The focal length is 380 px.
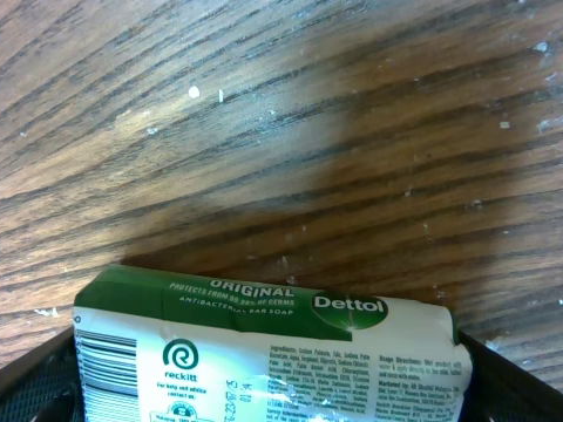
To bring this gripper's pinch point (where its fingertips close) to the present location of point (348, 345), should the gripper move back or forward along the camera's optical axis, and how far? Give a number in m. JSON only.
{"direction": "back", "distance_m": 0.020}

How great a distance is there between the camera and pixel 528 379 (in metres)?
0.067

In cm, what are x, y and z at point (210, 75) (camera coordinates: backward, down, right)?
(-8.2, -3.0, -1.6)

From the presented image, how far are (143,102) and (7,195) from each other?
0.051 meters

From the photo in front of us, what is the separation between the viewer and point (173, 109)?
8.6 cm

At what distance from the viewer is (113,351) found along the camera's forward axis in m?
0.076

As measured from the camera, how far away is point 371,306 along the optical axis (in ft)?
0.273

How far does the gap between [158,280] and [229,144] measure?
3.5 cm

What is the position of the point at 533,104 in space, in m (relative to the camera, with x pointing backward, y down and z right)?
(-0.077, -0.021, 0.049)

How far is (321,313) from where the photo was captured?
8.0cm

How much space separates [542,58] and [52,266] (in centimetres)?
13.0

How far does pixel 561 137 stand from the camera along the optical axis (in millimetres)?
78

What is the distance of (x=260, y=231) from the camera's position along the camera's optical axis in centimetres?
9.5

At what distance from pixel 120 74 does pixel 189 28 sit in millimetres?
20

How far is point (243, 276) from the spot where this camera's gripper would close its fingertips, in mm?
19

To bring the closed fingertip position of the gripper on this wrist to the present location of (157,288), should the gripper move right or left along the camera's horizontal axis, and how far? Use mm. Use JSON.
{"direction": "left", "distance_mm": 22}

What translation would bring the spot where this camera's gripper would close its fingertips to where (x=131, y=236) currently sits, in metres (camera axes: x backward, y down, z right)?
(-0.006, -0.028, -0.035)

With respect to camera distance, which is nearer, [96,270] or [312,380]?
[312,380]

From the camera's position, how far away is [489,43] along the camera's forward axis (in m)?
0.074

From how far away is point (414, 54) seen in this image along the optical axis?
76mm

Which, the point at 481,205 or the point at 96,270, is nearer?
the point at 481,205

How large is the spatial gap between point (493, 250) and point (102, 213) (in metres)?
0.097

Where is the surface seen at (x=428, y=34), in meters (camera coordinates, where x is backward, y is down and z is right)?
(-0.074, -0.034, 0.028)

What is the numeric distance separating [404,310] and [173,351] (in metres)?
0.049
